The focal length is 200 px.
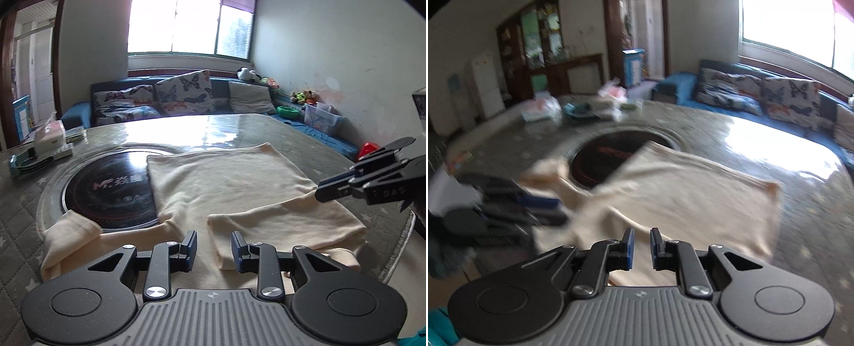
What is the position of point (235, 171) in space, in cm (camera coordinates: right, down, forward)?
(3.7, -3.0, 35.5)

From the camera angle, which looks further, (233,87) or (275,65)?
(275,65)

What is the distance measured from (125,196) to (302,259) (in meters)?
0.27

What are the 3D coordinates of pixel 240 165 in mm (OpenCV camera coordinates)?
(49, -44, 377)

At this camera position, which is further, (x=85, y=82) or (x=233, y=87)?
(x=233, y=87)

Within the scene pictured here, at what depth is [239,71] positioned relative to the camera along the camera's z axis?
2359mm

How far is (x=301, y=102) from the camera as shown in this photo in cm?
213.5

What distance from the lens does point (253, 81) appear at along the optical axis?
7.707 ft

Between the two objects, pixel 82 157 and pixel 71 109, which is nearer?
pixel 82 157

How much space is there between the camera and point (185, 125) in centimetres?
56.6

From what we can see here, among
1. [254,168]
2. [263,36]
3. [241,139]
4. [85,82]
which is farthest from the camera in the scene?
[263,36]

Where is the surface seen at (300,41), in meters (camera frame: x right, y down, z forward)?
(1.172, -2.008, 1.932)

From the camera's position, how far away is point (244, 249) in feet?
0.36

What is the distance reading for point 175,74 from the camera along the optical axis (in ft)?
7.22

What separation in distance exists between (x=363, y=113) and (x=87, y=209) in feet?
7.82

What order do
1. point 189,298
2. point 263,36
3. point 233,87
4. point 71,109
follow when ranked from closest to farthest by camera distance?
point 189,298, point 71,109, point 233,87, point 263,36

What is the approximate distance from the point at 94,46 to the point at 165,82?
3.013 ft

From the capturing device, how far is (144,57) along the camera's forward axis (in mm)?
2110

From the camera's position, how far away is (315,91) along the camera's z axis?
2050 millimetres

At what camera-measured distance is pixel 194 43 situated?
95.39 inches

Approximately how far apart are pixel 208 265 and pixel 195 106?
2008 mm

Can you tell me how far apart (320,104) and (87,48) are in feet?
8.51

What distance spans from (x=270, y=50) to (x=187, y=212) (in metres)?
3.24
